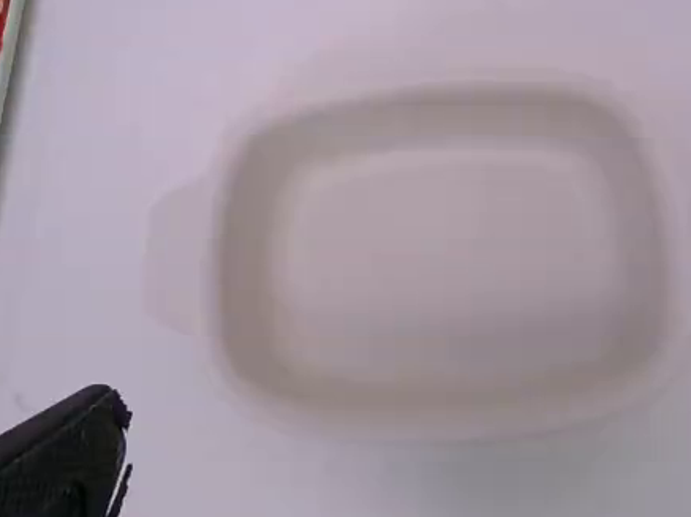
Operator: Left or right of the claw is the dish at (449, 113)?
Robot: right
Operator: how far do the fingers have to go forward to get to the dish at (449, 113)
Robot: around 0.197m
